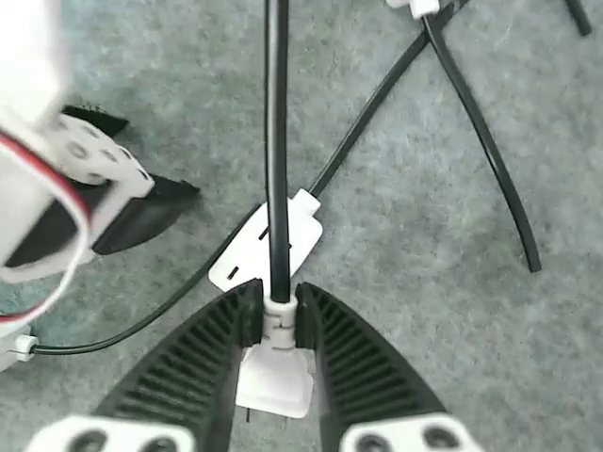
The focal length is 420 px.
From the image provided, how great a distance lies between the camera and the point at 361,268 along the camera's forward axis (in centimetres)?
20.4

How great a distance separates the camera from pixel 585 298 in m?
0.205

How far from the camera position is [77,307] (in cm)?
20.4

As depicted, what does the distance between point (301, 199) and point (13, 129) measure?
0.116 meters

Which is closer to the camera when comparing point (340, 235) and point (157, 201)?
point (157, 201)

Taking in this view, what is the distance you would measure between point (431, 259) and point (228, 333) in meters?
0.125

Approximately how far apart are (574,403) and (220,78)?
0.232 metres

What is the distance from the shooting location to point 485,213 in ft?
0.662

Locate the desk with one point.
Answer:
(425, 187)

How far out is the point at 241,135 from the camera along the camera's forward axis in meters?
0.197

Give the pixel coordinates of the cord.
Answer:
[276,141]

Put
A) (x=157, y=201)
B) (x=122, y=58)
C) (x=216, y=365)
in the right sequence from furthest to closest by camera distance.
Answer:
1. (x=122, y=58)
2. (x=157, y=201)
3. (x=216, y=365)

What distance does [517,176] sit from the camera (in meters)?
0.200

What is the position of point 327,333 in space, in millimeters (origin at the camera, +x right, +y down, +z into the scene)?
(4, 28, 109)

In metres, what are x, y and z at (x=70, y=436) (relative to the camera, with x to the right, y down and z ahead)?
(-0.040, 0.035, 0.071)

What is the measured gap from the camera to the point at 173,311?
205 mm

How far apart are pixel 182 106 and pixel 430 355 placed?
6.57 inches

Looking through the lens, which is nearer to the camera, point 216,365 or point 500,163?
point 216,365

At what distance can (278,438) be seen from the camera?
21.1 cm

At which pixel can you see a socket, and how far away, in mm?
(243, 255), 183 mm
